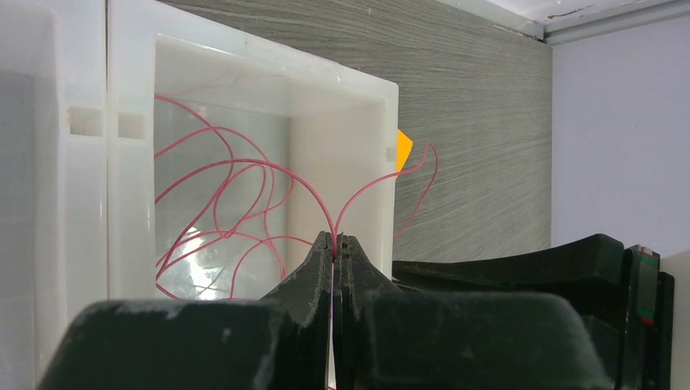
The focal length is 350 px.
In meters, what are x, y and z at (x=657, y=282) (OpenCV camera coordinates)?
(0.123, 0.034, 0.136)

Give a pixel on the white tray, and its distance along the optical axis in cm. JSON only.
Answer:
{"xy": [382, 122], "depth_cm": 16.6}

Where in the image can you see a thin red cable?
[244, 162]

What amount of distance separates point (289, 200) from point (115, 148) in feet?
0.434

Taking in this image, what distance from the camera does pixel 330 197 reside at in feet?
0.628

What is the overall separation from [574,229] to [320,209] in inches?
23.61

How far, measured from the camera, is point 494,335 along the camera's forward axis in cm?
3.2

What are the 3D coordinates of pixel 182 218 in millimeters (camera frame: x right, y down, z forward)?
(-82, 12, 176)

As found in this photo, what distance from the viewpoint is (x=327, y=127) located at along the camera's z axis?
19.0 cm

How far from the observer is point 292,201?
0.219 meters

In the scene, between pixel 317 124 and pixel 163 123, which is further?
pixel 317 124

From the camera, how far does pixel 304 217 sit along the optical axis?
21.0 centimetres

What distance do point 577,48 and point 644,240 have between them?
32.9 cm

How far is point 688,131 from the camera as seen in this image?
49.8cm

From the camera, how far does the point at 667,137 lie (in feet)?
1.686

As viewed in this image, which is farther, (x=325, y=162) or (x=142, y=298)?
(x=325, y=162)

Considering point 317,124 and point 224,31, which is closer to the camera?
point 224,31

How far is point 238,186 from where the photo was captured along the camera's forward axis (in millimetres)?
197

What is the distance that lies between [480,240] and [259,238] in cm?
29.9
